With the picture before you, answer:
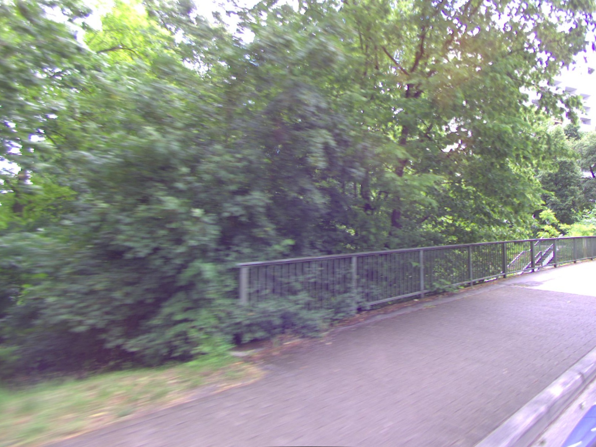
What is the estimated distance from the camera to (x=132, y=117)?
4.89 m

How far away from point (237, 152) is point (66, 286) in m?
2.80

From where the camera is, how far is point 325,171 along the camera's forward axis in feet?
18.1

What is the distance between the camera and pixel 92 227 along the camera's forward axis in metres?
5.60

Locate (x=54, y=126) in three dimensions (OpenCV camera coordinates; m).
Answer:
(-8.55, -3.30, 13.26)

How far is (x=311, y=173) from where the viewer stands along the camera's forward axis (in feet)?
19.8

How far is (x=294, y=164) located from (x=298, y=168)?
0.09 m

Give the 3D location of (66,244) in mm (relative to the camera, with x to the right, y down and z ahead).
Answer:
(-4086, 354, 6687)

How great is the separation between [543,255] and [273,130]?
10.4m

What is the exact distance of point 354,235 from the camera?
6724 millimetres

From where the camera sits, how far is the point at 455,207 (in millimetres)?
9002

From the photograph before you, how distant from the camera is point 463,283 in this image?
29.1 ft

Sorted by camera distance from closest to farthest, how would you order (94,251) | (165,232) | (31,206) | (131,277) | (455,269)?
(165,232) < (131,277) < (94,251) < (455,269) < (31,206)

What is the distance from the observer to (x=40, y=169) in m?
6.44

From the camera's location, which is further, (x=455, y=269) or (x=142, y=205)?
(x=455, y=269)

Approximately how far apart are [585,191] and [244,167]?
53629mm

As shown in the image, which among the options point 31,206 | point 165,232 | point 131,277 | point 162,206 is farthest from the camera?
point 31,206

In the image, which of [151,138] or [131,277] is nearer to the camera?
[151,138]

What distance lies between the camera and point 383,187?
6306 millimetres

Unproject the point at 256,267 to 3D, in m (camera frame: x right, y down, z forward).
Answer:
(-0.55, 0.57, 5.01)

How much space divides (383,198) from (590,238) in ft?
38.6

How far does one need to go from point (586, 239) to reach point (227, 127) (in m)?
15.3

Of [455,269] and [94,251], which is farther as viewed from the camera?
[455,269]
